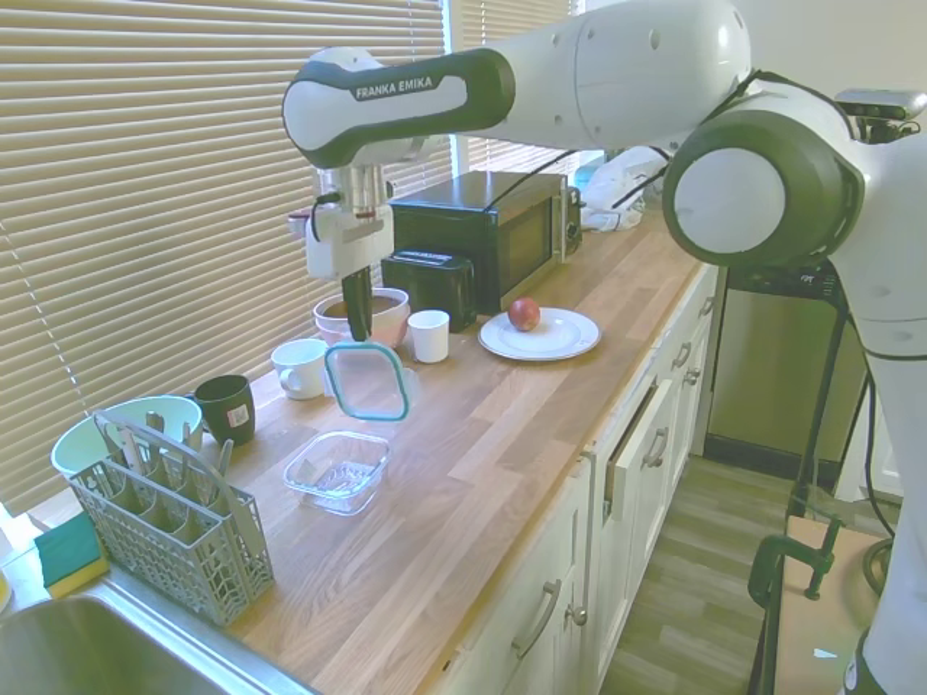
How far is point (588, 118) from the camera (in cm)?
46.7
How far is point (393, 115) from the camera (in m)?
0.509
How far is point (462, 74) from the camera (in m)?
0.467
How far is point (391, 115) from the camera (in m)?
0.509
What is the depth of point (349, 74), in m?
0.523
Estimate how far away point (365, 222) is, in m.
0.741
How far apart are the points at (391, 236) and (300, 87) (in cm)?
29.5
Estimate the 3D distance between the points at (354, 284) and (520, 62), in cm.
36.9
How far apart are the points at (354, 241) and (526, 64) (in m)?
0.322
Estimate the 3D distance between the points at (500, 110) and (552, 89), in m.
0.045
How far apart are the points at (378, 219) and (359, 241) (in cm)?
7.4
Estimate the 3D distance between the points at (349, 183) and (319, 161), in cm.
10.9
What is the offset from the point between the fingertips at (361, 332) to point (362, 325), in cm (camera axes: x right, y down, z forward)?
0.5, -0.9, -1.5
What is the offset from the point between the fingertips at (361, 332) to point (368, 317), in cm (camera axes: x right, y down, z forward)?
1.1, -2.0, -0.8
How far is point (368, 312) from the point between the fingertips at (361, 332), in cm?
3.1
